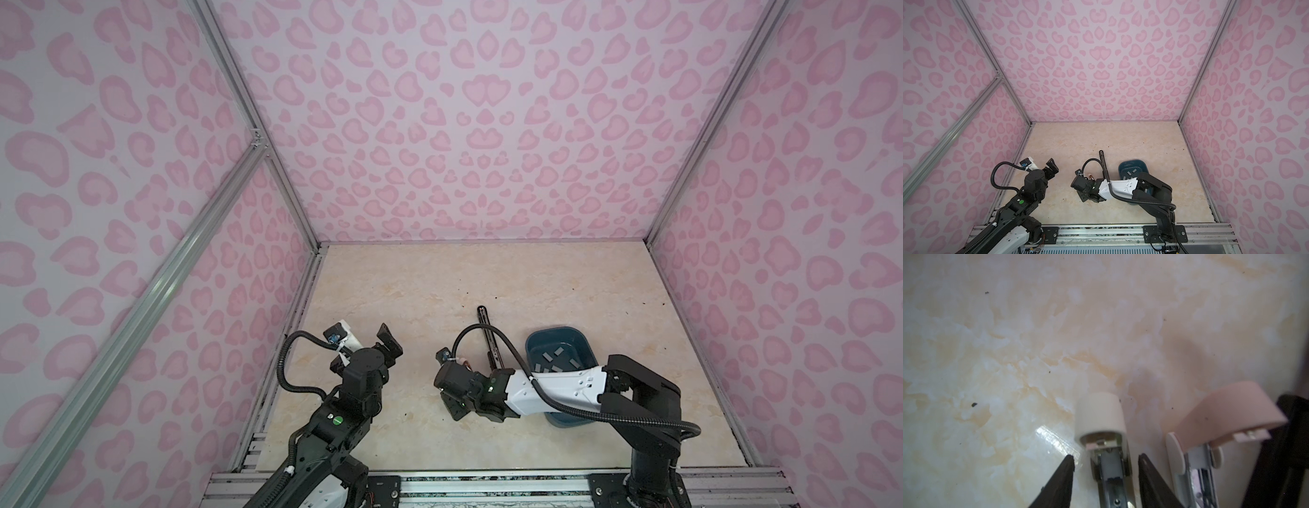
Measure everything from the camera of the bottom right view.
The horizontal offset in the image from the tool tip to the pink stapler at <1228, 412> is 5cm to the right.
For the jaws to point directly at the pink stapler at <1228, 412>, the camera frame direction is up.
